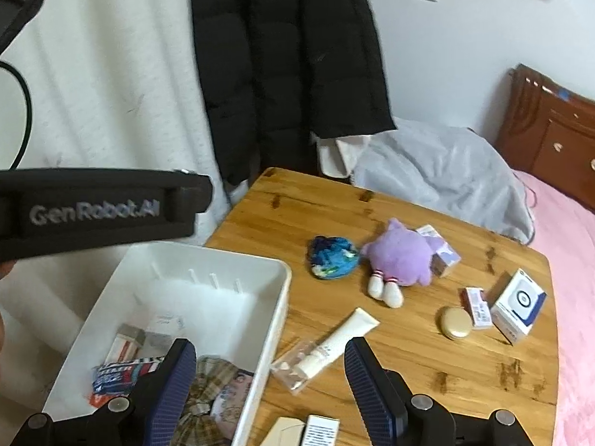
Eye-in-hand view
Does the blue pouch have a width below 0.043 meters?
no

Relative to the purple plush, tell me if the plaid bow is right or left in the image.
left

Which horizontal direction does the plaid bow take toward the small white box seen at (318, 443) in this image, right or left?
right

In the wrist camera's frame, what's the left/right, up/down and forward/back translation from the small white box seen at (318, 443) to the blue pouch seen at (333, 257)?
right: 0.038 meters; up: 0.202 meters; forward: 0.155 meters

